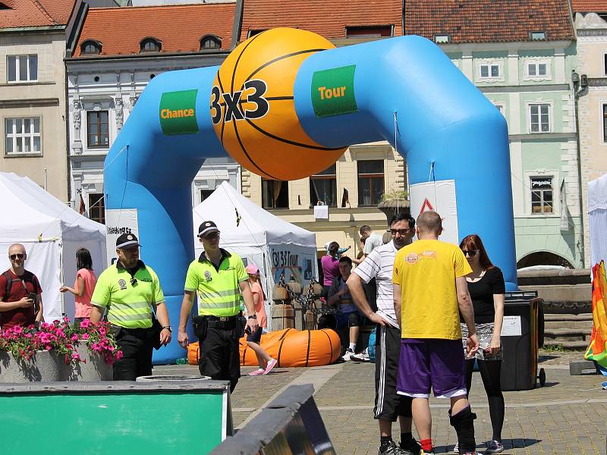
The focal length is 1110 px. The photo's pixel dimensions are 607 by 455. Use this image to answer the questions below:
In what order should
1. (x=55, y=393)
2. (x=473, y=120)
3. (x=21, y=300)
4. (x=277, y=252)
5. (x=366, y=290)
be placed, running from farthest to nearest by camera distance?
(x=277, y=252) → (x=366, y=290) → (x=473, y=120) → (x=21, y=300) → (x=55, y=393)

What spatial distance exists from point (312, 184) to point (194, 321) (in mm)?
35927

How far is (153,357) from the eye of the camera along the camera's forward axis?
16.8 m

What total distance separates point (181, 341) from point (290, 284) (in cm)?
1301

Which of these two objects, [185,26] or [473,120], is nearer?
[473,120]

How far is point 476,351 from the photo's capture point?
7.88m

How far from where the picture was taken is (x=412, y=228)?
8.23 meters

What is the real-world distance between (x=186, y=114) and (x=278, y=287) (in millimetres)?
4670

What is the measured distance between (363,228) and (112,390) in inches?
575

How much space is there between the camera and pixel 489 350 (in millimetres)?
8344

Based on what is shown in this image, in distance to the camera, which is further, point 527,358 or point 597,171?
point 597,171

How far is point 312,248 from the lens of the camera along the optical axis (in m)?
27.6

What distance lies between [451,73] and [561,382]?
12.6 ft

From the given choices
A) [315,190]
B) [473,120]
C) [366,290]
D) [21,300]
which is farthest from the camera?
[315,190]

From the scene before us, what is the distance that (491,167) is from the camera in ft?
41.4

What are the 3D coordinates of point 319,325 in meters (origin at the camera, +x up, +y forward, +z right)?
(-1.60, 18.08, 0.27)

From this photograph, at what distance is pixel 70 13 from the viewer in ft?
153

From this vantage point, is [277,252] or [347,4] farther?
[347,4]

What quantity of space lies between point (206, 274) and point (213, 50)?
36.6m

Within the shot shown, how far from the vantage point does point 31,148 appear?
4566cm

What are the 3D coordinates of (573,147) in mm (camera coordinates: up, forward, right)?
(3318, 45906, 11211)

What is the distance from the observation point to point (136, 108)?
1684 centimetres

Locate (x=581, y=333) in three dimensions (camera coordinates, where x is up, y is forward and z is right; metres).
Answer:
(-1.65, 17.31, 4.35)
